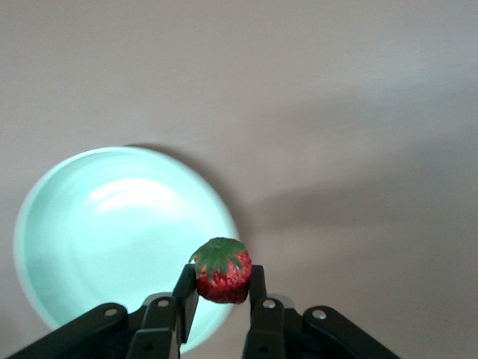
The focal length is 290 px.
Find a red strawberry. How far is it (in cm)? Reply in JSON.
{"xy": [222, 265], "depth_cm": 14.0}
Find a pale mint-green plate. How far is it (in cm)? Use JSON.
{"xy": [112, 224], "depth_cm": 27.0}
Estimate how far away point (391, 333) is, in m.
0.27
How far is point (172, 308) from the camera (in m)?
0.11
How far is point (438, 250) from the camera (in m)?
0.26
